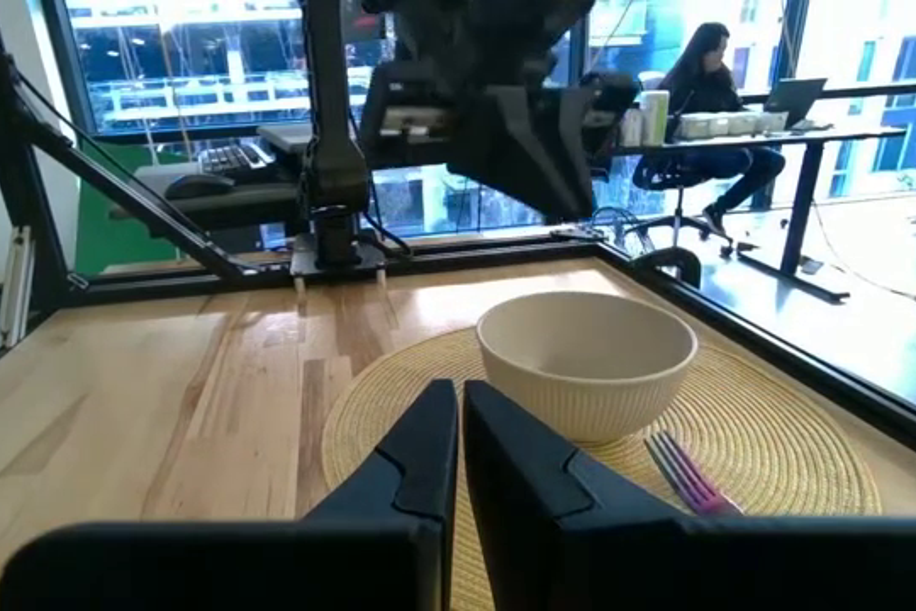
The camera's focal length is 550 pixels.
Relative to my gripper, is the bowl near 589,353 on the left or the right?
Right

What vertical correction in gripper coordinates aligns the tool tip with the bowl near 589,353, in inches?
5.0 in down

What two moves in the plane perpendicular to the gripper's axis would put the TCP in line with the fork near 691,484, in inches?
6.2 in right; 6.3 in down

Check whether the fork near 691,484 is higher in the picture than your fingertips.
No

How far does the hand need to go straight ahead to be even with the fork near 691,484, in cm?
17.5 cm

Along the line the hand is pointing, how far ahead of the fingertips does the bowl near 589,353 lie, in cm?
28.8 cm

